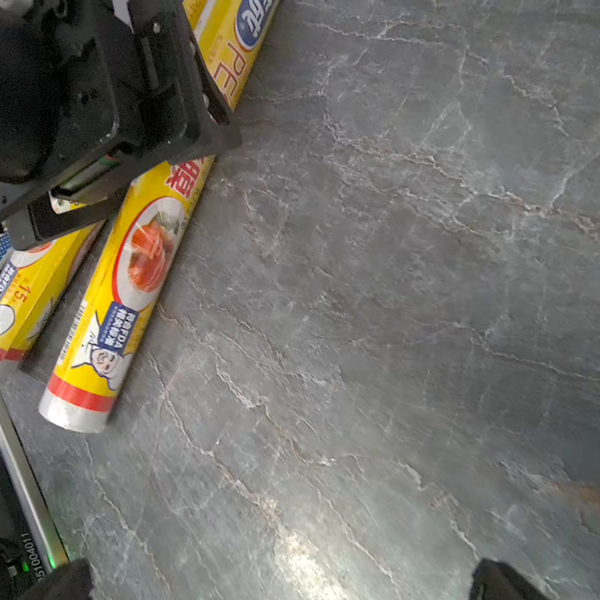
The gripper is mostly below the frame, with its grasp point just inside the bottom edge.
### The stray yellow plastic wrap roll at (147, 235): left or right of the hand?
left

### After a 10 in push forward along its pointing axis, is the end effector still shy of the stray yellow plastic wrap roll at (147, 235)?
no

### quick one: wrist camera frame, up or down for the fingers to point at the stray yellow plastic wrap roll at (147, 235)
up

